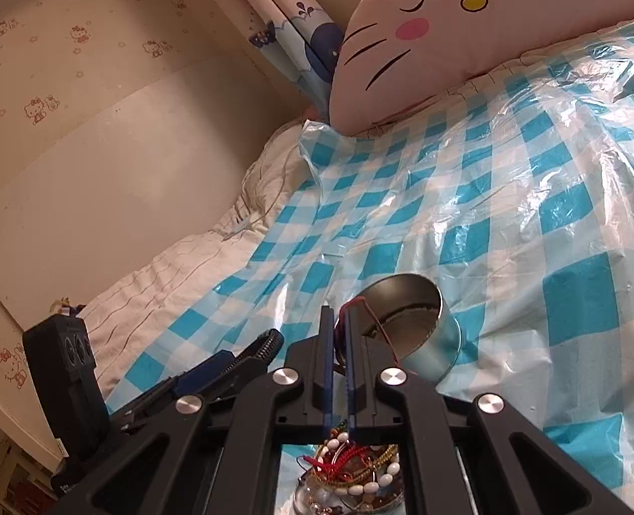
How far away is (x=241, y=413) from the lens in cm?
6.6

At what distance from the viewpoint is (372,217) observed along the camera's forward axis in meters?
0.505

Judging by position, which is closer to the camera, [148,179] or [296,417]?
[296,417]

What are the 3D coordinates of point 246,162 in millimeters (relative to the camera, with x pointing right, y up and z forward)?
(-263, 345, 1073)

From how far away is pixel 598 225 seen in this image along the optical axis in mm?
160

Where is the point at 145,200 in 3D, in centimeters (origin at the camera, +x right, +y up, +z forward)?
(-51.5, 16.2, 81.3)

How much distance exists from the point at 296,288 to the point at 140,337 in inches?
10.86

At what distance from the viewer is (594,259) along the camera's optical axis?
149 millimetres

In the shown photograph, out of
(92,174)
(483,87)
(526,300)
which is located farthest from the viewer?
(92,174)

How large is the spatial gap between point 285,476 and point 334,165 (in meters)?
0.725

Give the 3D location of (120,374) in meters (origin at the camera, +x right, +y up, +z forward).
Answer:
(-0.310, -0.185, 0.388)

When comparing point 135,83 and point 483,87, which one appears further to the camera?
point 135,83

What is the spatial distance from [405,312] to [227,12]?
3.698 ft

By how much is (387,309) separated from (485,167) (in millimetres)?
261

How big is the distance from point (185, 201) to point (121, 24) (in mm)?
833

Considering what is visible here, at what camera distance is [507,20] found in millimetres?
465

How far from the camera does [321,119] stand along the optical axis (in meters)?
0.946

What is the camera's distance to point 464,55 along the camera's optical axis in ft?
1.972

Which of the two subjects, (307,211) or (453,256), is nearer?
(453,256)

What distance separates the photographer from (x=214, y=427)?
0.068 meters

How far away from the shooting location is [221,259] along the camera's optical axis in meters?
0.616

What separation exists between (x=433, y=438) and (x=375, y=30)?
0.937 m

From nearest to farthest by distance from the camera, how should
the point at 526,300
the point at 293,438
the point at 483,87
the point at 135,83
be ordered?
the point at 293,438 < the point at 526,300 < the point at 483,87 < the point at 135,83
